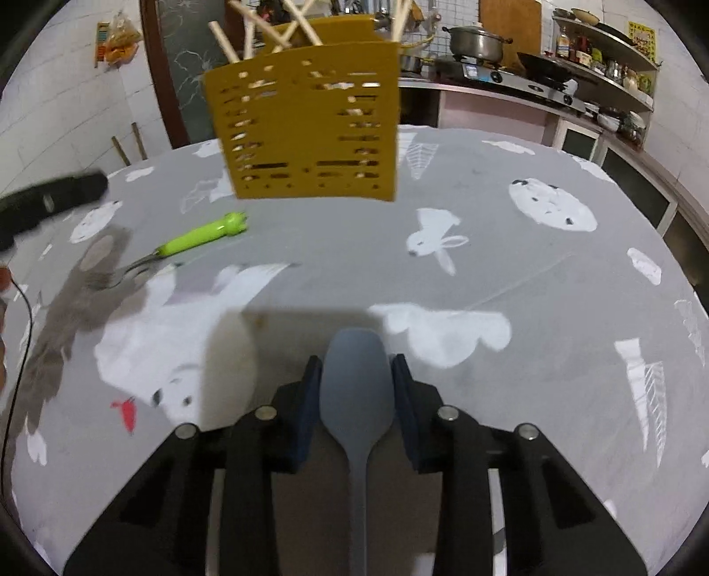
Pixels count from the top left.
how far apart the patterned tablecloth at (510, 275) and the yellow holder at (306, 120)
Answer in cm. Round it. Spell it out.
Eighteen centimetres
Let me know whether the grey spoon at (356, 390) is farther from the camera than 30 centimetres.
No
I'm trying to figure out how much farther back point (527, 134) is than point (146, 390). Any idea in cm? Round it. Spell it out.
Seventy-seven centimetres
How far is the grey spoon at (356, 390) located from point (299, 114) in cm? Round it. Spell it out.
Nineteen centimetres
Is the camera closer to point (252, 319) than to the yellow holder at (306, 120)?
Yes
Can you tell me whether the patterned tablecloth at (510, 275) or point (202, 198) is closer to the camera?
The patterned tablecloth at (510, 275)
Which is closer to the camera if you compare point (199, 141) and point (299, 114)?
Point (299, 114)
Could you estimate how far point (383, 265) is from the camera in cm? Round it. Spell it out.
Seventeen centimetres
